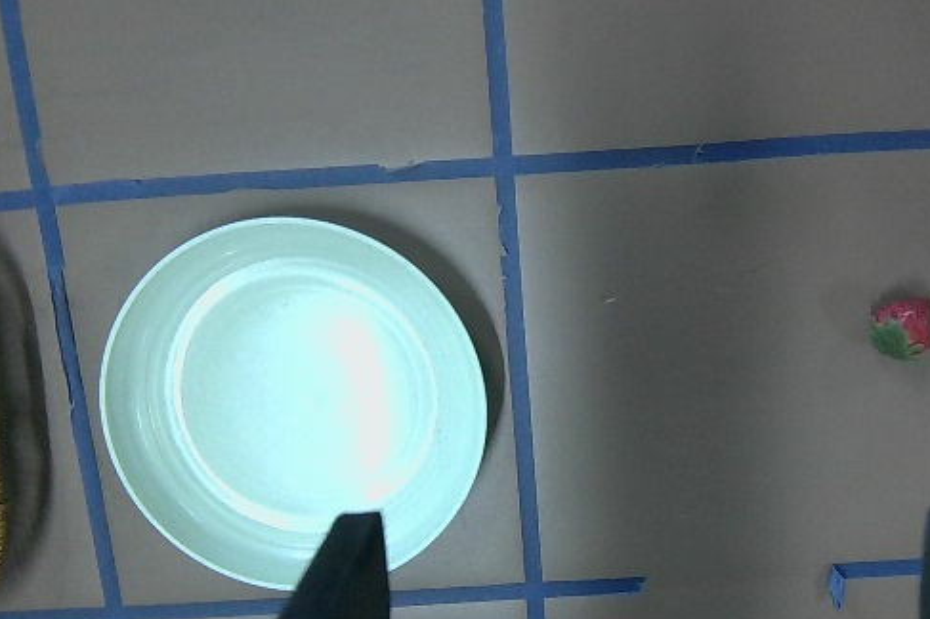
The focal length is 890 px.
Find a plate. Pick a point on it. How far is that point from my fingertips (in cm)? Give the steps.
Where the fingertips would meet: pixel (652, 534), depth ≈ 15.9 cm
Plate: pixel (295, 379), depth ≈ 47.5 cm
Ahead = object depth - fingertip depth = 47.5 - 15.9 = 31.6 cm
Right of the fingertips ≈ -16.7 cm
Down from the fingertips ≈ -0.6 cm
Straight-line distance = sqrt(ahead^2 + right^2 + down^2) = sqrt(31.6^2 + (-16.7)^2 + (-0.6)^2) = 35.7 cm
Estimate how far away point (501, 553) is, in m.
0.501
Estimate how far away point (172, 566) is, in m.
0.501
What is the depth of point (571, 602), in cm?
50.8
